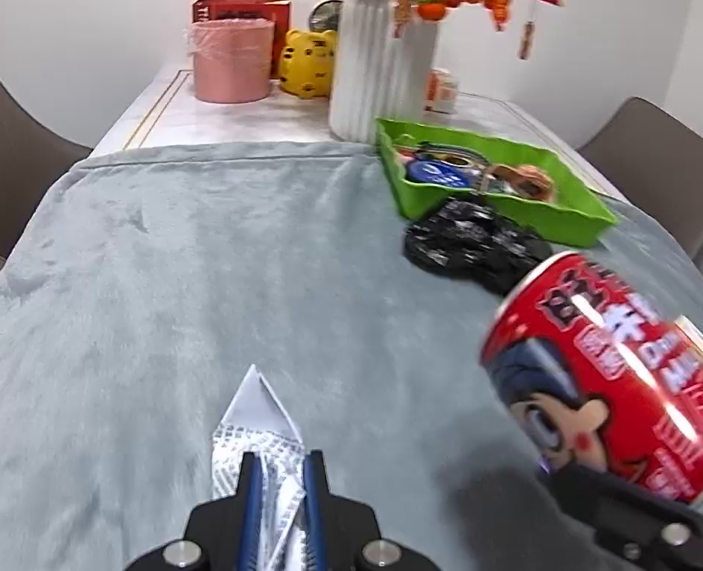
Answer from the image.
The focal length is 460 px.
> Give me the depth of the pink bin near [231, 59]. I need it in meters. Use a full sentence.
In this image, the depth of the pink bin near [231, 59] is roughly 0.610 meters.
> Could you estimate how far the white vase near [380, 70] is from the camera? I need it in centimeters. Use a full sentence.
The white vase near [380, 70] is at a depth of 47.5 centimeters.
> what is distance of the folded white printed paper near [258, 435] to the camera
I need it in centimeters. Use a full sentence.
The camera sees the folded white printed paper near [258, 435] at a depth of 12.7 centimeters.
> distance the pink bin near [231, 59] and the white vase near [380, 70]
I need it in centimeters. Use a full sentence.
The 3D distance between the pink bin near [231, 59] and the white vase near [380, 70] comes to 26.4 centimeters.
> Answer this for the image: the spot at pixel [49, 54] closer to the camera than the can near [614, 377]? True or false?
False
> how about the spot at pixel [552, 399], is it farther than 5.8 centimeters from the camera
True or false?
True
